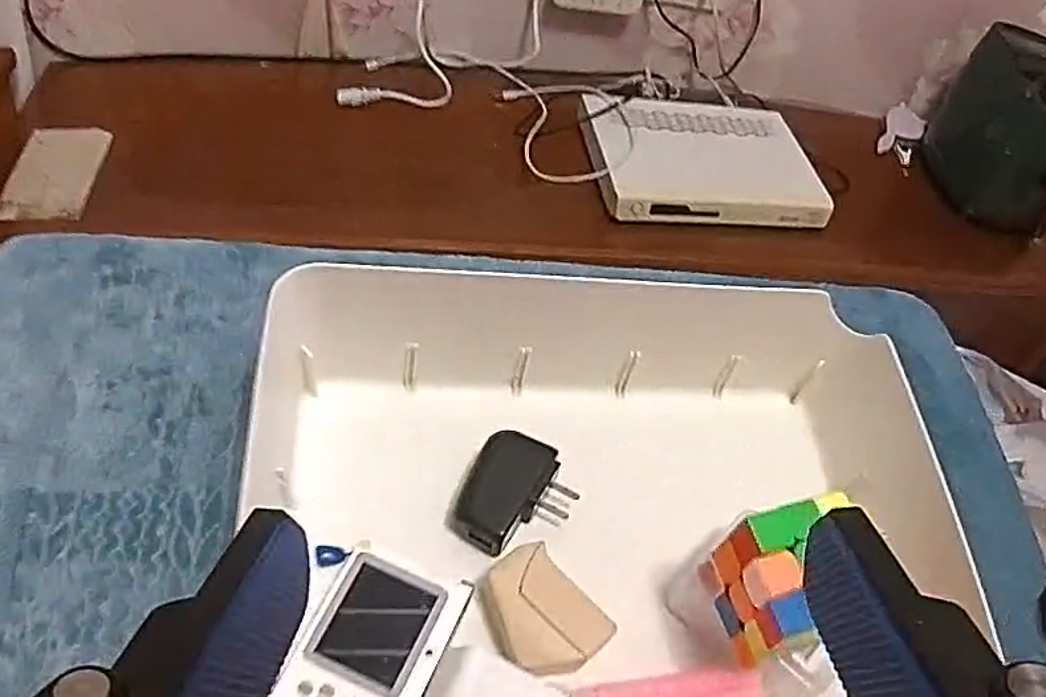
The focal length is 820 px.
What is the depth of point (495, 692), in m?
0.305
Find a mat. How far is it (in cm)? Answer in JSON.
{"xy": [70, 431], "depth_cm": 36.9}
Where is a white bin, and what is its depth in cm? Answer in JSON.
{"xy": [336, 301], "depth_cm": 37.9}
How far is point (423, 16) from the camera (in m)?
1.118
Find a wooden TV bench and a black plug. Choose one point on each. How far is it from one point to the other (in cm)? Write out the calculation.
Wooden TV bench: at (309, 166), depth ≈ 97.7 cm
Black plug: at (501, 490), depth ≈ 37.5 cm
Gap across the image ≈ 38.0 cm
Depth gap = 97.7 − 37.5 = 60.2 cm
Straight-line distance = √(gap across the image² + depth gap²) = √(38.0² + 60.2²) = 71.2 cm
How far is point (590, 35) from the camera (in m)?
1.172
